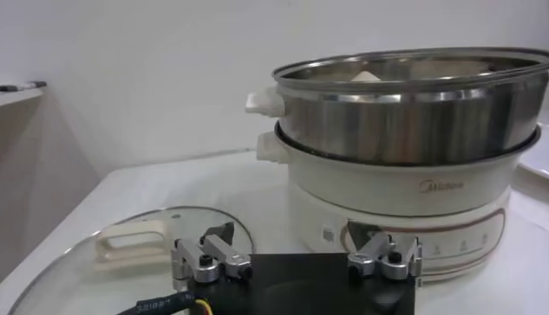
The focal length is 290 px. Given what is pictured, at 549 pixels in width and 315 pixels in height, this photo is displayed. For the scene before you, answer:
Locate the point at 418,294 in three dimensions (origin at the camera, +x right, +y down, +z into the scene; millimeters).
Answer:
(151, 144, 294)

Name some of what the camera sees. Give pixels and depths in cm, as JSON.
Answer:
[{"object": "steel pot", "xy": [414, 102], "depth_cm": 22.0}]

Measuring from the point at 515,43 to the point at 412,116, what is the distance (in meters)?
0.694

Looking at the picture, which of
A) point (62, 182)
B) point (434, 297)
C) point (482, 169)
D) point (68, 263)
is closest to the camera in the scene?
point (482, 169)

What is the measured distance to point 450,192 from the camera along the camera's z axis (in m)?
0.251

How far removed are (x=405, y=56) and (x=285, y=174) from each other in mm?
298

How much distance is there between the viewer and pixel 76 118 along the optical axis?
2.136 ft

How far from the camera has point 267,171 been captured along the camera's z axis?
23.69 inches

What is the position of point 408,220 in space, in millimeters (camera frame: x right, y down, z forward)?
(128, 60, 268)

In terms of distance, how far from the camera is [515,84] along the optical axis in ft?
0.706

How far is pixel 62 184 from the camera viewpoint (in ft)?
2.311

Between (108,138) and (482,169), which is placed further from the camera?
(108,138)

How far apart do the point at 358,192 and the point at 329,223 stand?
0.058m

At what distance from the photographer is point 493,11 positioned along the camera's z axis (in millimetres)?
643

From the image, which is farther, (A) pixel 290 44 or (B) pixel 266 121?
(B) pixel 266 121

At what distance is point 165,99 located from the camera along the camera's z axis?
656 millimetres

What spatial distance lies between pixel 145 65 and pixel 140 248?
0.436 meters

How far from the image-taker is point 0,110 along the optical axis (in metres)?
0.625
